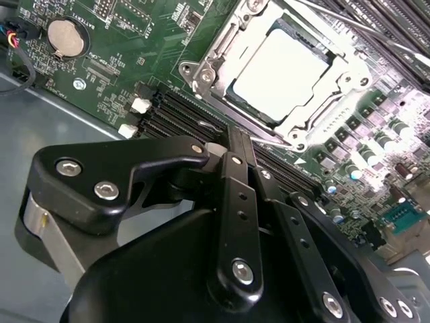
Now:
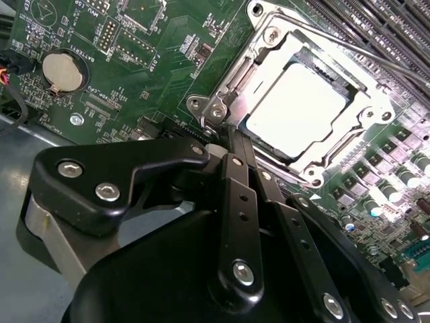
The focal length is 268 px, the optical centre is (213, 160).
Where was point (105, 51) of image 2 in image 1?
[104, 19]
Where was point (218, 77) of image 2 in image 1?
[207, 43]
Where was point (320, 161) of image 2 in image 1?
[303, 125]
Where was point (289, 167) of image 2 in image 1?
[275, 131]
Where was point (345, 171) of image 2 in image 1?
[327, 136]
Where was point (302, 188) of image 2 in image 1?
[288, 152]
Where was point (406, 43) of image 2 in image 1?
[380, 11]
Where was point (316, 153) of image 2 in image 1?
[298, 117]
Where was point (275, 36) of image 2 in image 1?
[258, 3]
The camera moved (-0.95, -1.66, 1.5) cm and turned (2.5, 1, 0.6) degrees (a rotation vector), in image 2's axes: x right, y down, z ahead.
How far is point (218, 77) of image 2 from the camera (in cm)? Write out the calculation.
Same point in image 1: (207, 43)
Lens distortion: small
Corrected for the turn = (207, 43) rotated by (-2.5, -1, -0.6) degrees = (201, 57)
Parallax in y = 57 - 77 = -20 px
Pixels from centre = 57 - 160 = -103 px
Depth = (focal length * move down - pixels from centre * move ahead) / parallax = (268 * (-1.66) - (-103) * 1.5) / (-20) = (-444.88 - (-154.5)) / (-20) = -290.38 / (-20) = 14.5 cm
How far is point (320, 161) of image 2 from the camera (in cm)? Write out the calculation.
Same point in image 1: (303, 125)
Lens distortion: small
Corrected for the turn = (303, 125) rotated by (-2.5, -1, -0.6) degrees = (297, 136)
Parallax in y = 136 - 161 = -25 px
Pixels from centre = 136 - 160 = -24 px
Depth = (focal length * move down - pixels from centre * move ahead) / parallax = (268 * (-1.66) - (-24) * 1.5) / (-25) = (-444.88 - (-36)) / (-25) = -408.88 / (-25) = 16.4 cm
